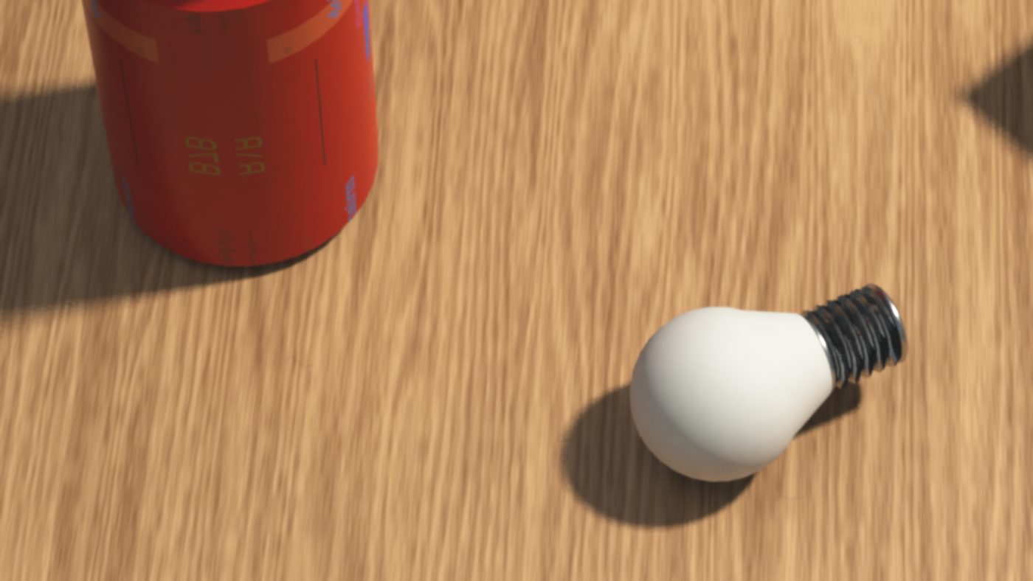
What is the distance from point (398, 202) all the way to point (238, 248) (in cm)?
5.7

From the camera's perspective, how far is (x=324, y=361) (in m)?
1.00

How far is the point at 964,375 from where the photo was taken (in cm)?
100.0

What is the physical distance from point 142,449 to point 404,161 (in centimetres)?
12.9

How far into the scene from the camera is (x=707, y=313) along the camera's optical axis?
95.8 cm

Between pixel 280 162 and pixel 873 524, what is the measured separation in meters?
0.20

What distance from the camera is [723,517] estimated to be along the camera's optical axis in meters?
0.97

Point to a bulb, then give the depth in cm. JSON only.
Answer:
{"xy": [754, 378], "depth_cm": 94.4}

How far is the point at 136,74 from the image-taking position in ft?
3.10

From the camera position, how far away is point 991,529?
3.185 feet

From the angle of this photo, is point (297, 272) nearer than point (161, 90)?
No

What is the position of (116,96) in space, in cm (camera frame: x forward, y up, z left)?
(96.7, 5.6, 11.6)

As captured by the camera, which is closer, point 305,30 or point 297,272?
point 305,30

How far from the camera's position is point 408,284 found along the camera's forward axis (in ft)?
3.34

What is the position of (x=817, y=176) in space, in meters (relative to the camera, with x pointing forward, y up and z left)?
(1.040, 0.036, -0.094)

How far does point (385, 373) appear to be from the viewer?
3.283 ft

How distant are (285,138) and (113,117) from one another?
0.05 metres
